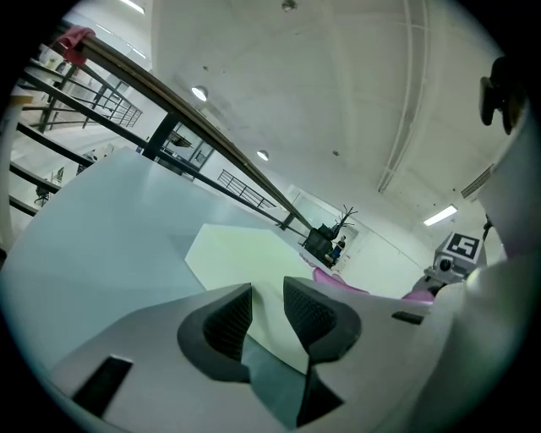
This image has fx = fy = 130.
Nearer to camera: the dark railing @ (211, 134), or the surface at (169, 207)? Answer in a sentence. Weighing the dark railing @ (211, 134) against the surface at (169, 207) for camera distance, the nearer is the surface at (169, 207).
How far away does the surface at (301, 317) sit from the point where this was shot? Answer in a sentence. Relative to the camera, the surface at (301, 317) sits at a depth of 7.9 cm.
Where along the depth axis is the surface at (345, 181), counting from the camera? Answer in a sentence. Measured from the camera, the surface at (345, 181) is 395.8 cm away.
